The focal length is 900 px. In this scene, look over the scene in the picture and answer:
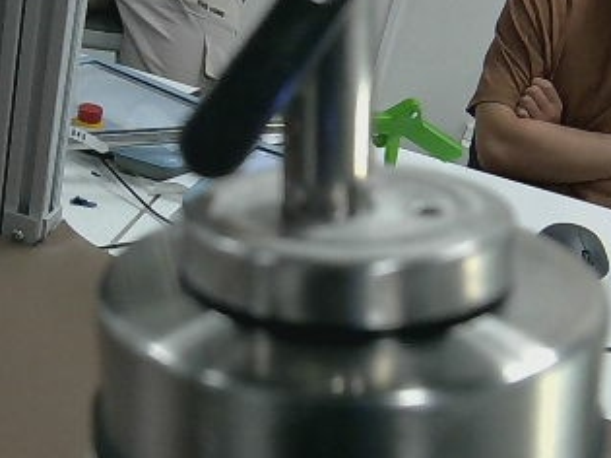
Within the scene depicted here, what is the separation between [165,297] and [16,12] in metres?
0.377

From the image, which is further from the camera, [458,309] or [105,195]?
[105,195]

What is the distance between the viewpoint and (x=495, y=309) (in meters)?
0.241

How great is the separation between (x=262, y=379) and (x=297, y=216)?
48 millimetres

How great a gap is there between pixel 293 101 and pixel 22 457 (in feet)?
1.015

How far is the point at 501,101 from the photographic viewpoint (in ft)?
4.792

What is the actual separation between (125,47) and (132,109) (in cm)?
52.7

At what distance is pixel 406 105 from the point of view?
109.1cm

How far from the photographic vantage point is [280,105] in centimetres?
20.8

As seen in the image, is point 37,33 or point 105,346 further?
point 37,33

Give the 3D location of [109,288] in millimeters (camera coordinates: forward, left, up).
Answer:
(251, 56, -17)

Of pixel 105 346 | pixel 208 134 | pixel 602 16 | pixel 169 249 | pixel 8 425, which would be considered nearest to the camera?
pixel 208 134

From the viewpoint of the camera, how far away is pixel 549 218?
3.856 ft

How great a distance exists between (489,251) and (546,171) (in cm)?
123.6

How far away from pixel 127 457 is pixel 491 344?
0.096m

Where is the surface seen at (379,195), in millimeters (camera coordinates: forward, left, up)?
(246, -20, 9)

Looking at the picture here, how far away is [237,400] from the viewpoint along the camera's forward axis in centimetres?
19.9

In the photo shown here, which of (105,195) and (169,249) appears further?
(105,195)

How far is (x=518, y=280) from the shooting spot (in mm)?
279

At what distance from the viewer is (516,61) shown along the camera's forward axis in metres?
1.478

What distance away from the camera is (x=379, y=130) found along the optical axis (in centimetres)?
106.8

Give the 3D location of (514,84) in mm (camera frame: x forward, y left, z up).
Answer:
(1469, -336, 233)

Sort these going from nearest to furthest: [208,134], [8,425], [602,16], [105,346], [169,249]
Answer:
[208,134] → [105,346] → [169,249] → [8,425] → [602,16]
